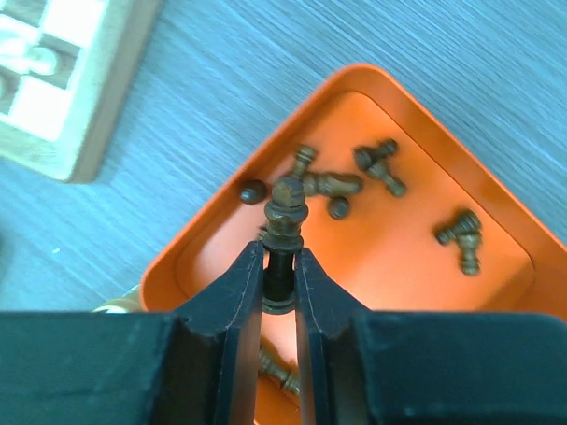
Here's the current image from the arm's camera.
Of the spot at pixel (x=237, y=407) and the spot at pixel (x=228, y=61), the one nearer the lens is the spot at pixel (x=237, y=407).
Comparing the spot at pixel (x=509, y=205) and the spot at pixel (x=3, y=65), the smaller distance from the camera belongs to the spot at pixel (x=509, y=205).
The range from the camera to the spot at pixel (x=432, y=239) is 24.2 cm.
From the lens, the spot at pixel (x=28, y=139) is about 23.4 cm away.
